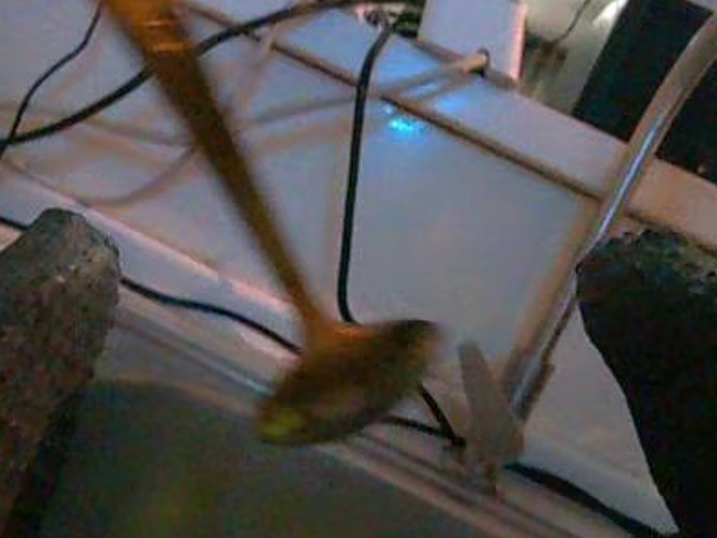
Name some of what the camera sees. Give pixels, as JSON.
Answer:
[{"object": "long brass-coloured metal spoon", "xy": [178, 94]}]

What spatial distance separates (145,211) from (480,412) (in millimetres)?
264

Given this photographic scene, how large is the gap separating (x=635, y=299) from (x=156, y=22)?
2.59 inches

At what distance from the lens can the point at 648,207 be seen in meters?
0.484

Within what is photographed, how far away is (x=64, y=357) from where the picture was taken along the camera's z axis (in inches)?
3.14

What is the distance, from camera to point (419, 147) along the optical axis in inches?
19.39

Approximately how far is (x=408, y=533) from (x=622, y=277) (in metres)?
0.373

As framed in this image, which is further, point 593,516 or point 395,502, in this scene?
point 593,516

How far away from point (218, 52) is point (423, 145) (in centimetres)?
15.3

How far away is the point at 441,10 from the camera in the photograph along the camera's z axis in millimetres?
458

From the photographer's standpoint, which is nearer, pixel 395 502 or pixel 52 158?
pixel 395 502

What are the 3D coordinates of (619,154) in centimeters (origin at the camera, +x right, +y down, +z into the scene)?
(16.9, -7.5, 48.1)

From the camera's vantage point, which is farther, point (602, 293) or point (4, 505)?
point (602, 293)

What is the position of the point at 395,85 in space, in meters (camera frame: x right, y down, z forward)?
(0.025, -0.121, 0.472)

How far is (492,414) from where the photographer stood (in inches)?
17.35

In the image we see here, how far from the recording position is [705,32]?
0.411 metres

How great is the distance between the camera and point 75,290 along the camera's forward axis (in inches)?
3.31

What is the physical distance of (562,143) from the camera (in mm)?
483
